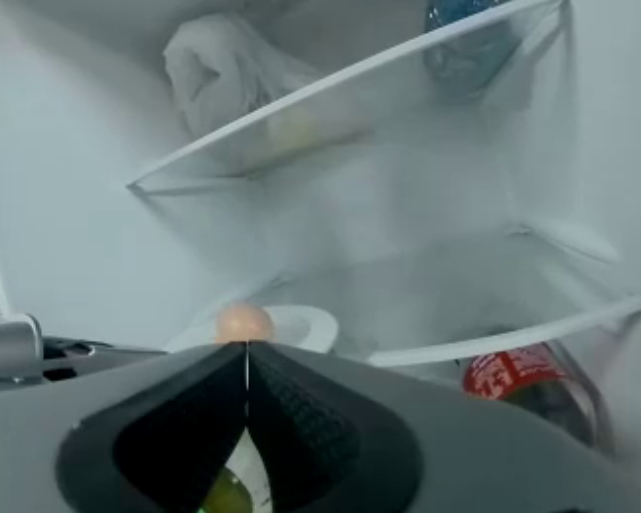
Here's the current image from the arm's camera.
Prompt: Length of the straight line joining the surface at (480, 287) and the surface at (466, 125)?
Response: 23.6 centimeters

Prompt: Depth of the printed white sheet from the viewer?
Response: Not found

